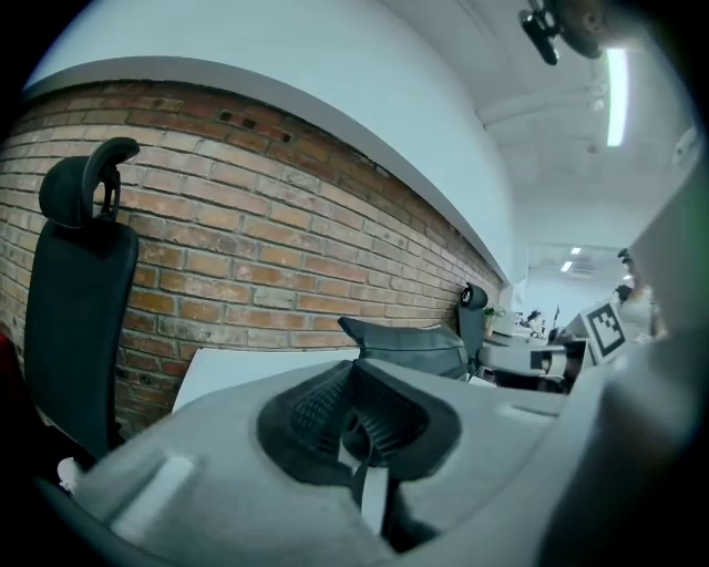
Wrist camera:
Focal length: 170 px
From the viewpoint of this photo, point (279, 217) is 41 cm away.
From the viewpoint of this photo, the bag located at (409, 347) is 25 cm away.
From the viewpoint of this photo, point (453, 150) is 64 cm away.
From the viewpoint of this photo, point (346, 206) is 52 cm away.
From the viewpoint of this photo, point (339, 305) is 55 cm away.
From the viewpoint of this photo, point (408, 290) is 74 cm away.
